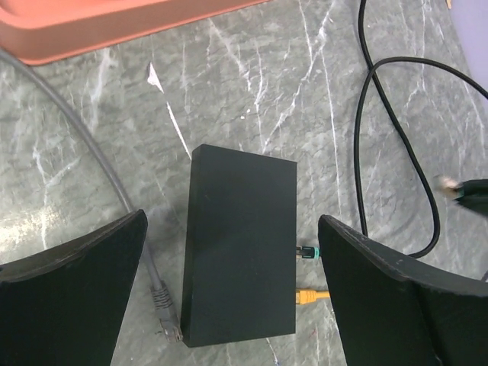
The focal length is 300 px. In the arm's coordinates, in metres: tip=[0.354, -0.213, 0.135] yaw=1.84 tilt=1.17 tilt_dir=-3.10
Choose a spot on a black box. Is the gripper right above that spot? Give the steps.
Black box: pixel (239, 285)
Where the gripper would land: (170, 233)
Gap right in the picture ≈ 0.055 m
Gap up in the picture ≈ -0.042 m
Picture right, in the arm's axes = (cos(yaw), sin(yaw)) = (cos(1.84), sin(1.84)) = (-0.266, 0.964)
Picture up, in the arm's axes = (-sin(yaw), cos(yaw)) = (-0.964, -0.266)
Move = gap right * picture right + gap up * picture up = 0.055 * (-0.266, 0.964) + (-0.042) * (-0.964, -0.266) = (0.026, 0.064) m
New position = tip + move = (0.354, -0.213) + (0.026, 0.064) = (0.380, -0.149) m
Length of the move = sqrt(0.026^2 + 0.064^2) = 0.069 m
Lined up (within 0.02 m)? 0.069 >= 0.02, so no
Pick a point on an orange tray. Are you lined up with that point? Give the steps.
Orange tray: pixel (41, 30)
Where the gripper would land: (170, 233)
Gap right in the picture ≈ -0.105 m
Gap up in the picture ≈ 0.126 m
Picture right, in the arm's axes = (cos(yaw), sin(yaw)) = (cos(1.84), sin(1.84)) = (-0.266, 0.964)
Picture up, in the arm's axes = (-sin(yaw), cos(yaw)) = (-0.964, -0.266)
Move = gap right * picture right + gap up * picture up = -0.105 * (-0.266, 0.964) + 0.126 * (-0.964, -0.266) = (-0.094, -0.135) m
New position = tip + move = (0.354, -0.213) + (-0.094, -0.135) = (0.260, -0.348) m
Length of the move = sqrt((-0.094)^2 + (-0.135)^2) = 0.165 m
Lined up (within 0.02 m)? 0.165 >= 0.02, so no
